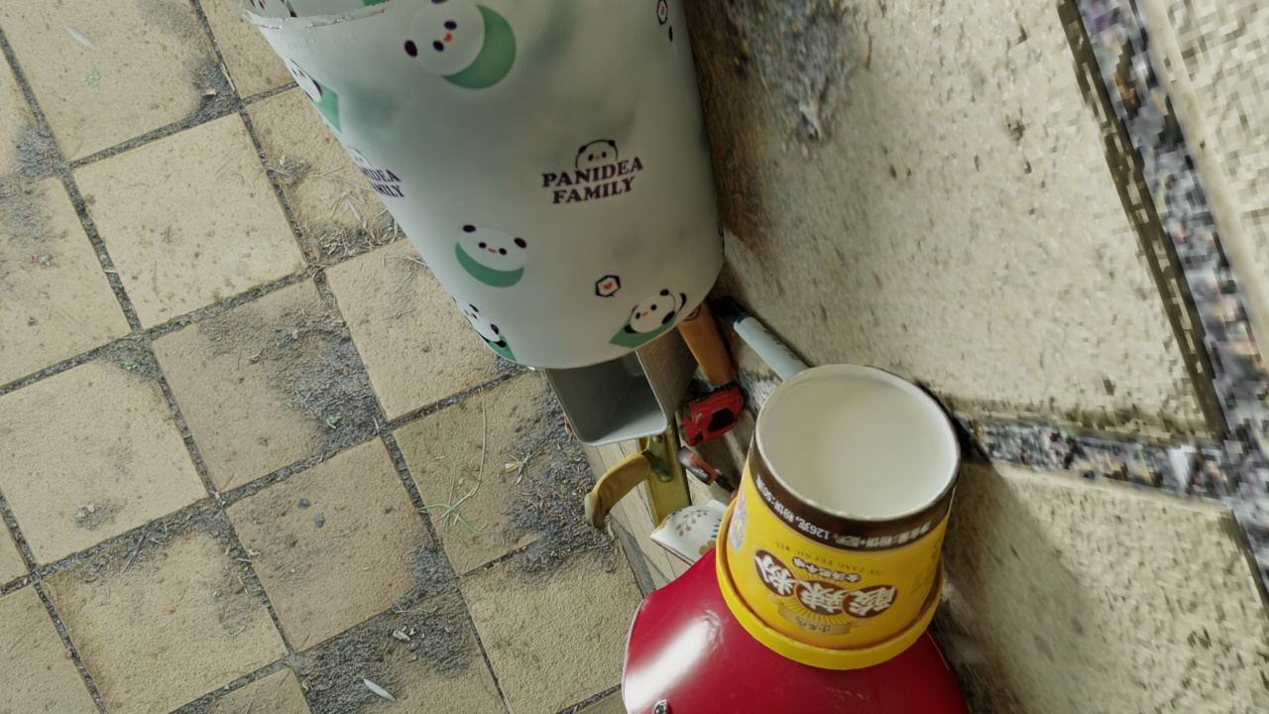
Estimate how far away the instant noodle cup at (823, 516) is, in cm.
45.2
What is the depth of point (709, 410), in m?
0.77
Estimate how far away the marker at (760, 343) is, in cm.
60.9
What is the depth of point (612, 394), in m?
0.74
